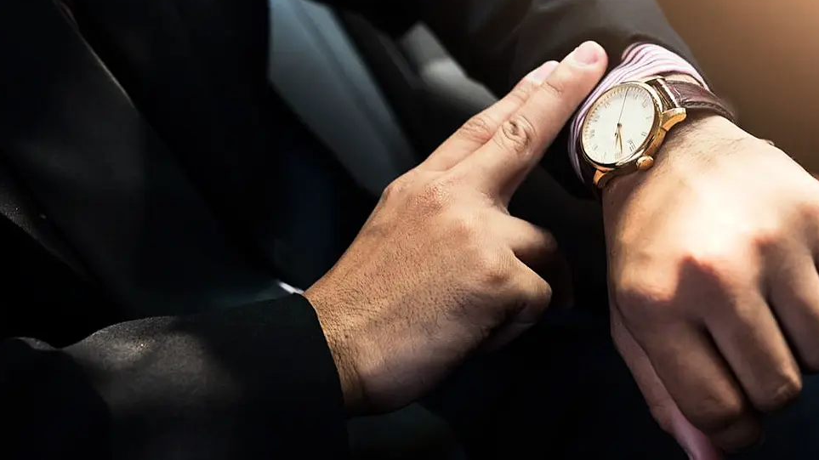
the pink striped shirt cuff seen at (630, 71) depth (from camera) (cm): 47.7
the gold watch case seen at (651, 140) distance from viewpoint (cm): 43.5
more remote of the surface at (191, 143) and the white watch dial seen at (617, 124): surface at (191, 143)
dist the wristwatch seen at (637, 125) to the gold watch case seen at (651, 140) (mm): 11
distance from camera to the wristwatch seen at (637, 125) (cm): 44.3
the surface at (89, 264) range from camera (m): 0.481
